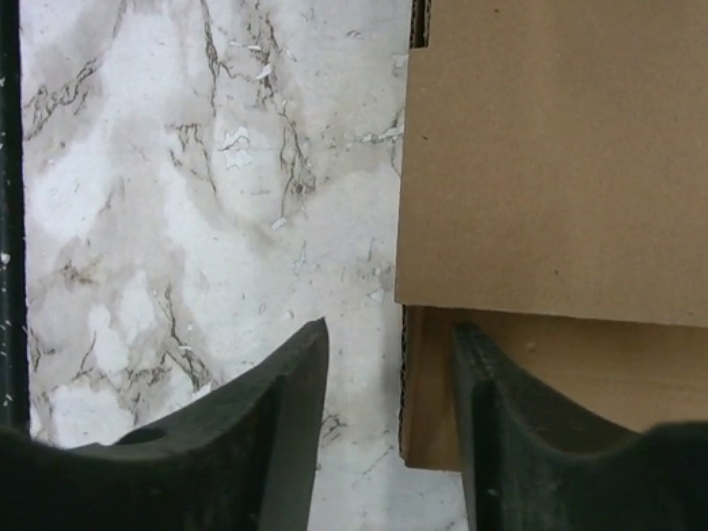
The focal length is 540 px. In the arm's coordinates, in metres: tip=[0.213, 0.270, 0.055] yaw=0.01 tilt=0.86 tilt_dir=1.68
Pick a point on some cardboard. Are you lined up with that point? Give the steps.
Cardboard: at (625, 117)
Spot straight below the gripper: (405, 313)
Gap right in the image ≈ 0.058 m
Gap up in the image ≈ 0.052 m
Image right, in the arm's axes = (cos(yaw), sin(yaw)) = (cos(0.01), sin(0.01)) = (1.000, 0.010)
Image up, in the arm's axes = (-sin(yaw), cos(yaw)) = (-0.010, 1.000)
Move = gap right · image right + gap up · image up = 0.058 · (1.000, 0.010) + 0.052 · (-0.010, 1.000) = (0.057, 0.053) m
Target = tip + move = (0.213, 0.270) + (0.057, 0.053) = (0.270, 0.323) m
Length of the move = √(0.057² + 0.053²) = 0.078 m
Lined up (within 0.02 m)? 0.078 ≥ 0.02, so no
